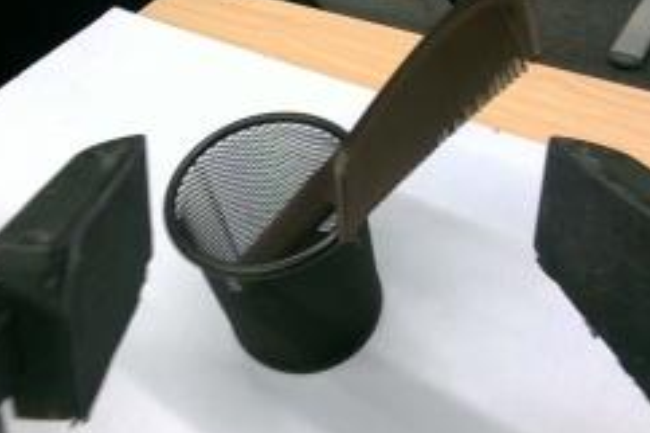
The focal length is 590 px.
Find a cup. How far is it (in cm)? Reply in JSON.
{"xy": [302, 302], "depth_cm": 24.6}
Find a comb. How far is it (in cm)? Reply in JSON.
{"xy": [463, 63], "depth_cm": 17.6}
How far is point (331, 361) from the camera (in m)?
0.287
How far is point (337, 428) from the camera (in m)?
0.267
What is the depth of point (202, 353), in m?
0.305
